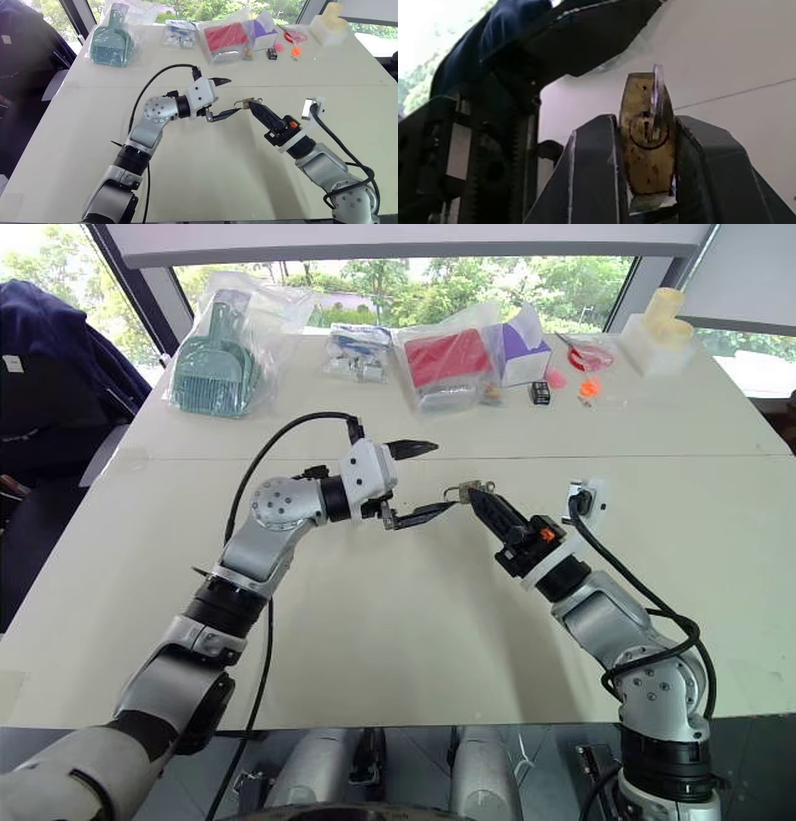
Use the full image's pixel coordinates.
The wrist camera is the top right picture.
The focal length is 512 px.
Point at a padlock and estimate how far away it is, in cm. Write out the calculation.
Pixel: (648, 136)
Edges: (640, 73), (657, 197)
Apparent size = sqrt((657 - 640)^2 + (197 - 73)^2) = 125 px
Actual size ≈ 2.5 cm
Depth = focal length * actual size / apparent size = 512 * 2.5 / 125 = 10.2 cm
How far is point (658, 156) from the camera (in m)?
0.099
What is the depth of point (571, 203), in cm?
7.0
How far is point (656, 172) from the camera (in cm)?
9.9
